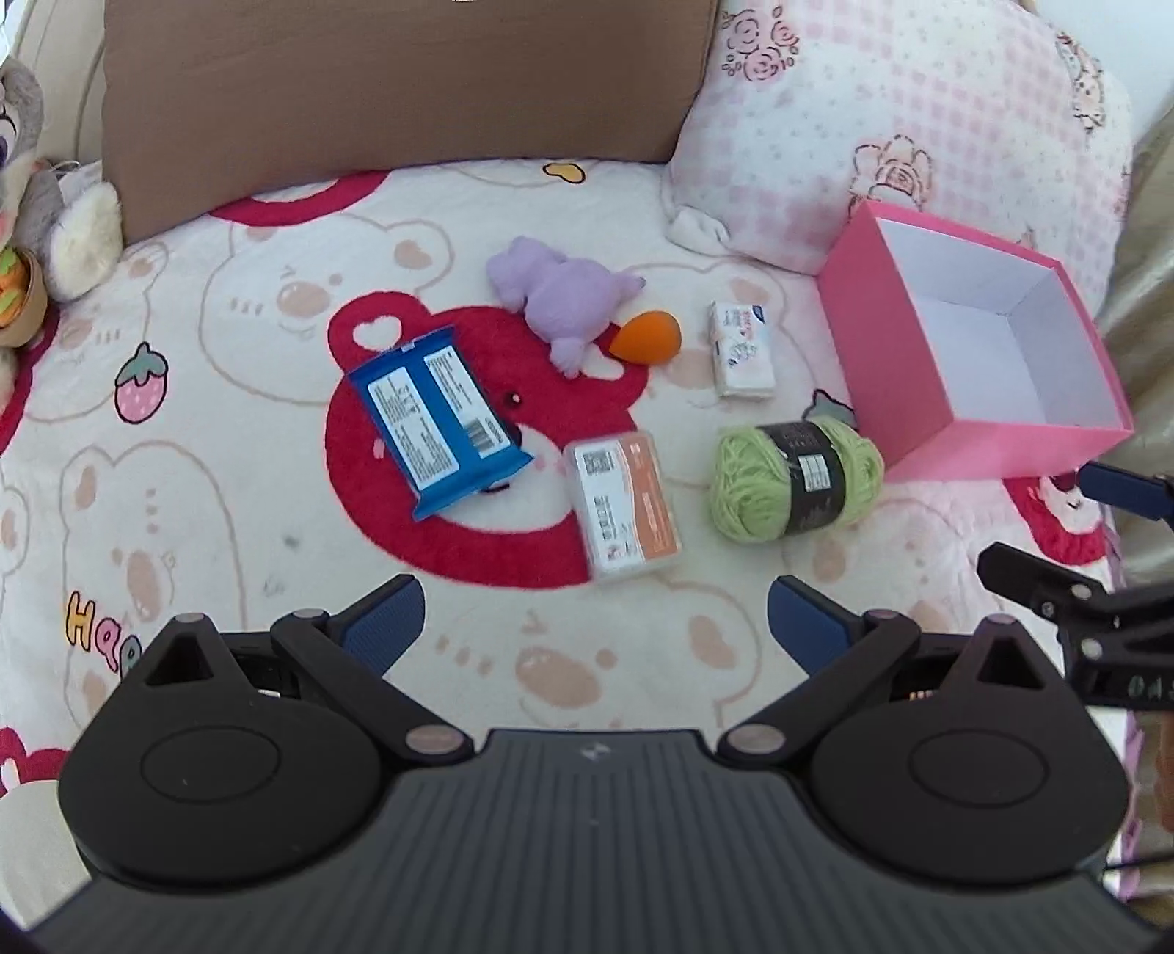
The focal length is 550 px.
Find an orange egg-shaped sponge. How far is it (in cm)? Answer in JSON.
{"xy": [648, 336], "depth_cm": 39.6}
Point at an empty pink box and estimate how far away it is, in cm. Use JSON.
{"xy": [910, 404], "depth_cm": 33.7}
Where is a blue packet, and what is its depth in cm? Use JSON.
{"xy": [439, 423], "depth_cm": 35.1}
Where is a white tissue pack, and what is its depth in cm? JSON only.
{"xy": [742, 349], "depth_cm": 41.0}
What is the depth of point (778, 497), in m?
0.312
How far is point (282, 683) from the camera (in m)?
0.083
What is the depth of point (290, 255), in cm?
40.9
